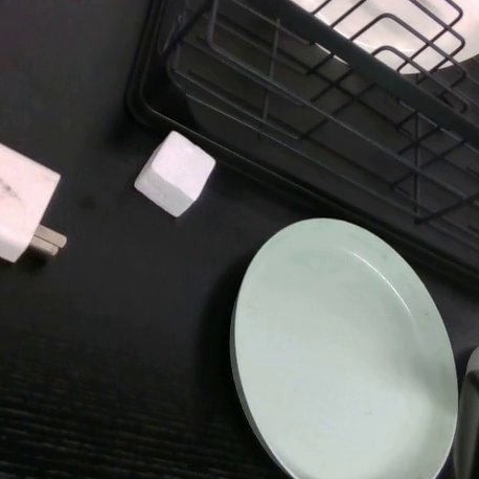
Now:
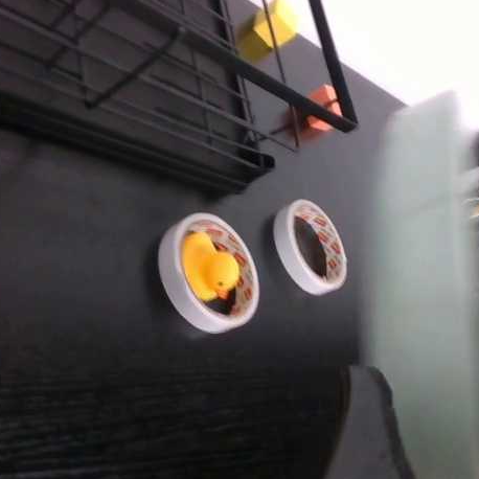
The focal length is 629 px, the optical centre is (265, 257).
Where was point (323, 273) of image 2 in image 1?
out of view
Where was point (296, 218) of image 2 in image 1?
out of view
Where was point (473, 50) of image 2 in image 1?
out of view
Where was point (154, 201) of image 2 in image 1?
[457, 312]
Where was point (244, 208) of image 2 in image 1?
out of view
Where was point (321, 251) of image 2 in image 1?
out of view
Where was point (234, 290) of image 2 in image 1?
out of view
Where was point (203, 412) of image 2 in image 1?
out of view
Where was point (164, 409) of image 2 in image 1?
out of view
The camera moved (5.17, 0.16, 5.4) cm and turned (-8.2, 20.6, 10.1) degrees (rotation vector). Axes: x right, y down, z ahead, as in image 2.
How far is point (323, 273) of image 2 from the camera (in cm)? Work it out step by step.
Same point in image 1: out of view, so can't triangulate
Estimated depth ≈ 65.6 cm
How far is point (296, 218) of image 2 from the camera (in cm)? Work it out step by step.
Same point in image 1: out of view, so can't triangulate
Estimated depth ≈ 65.0 cm
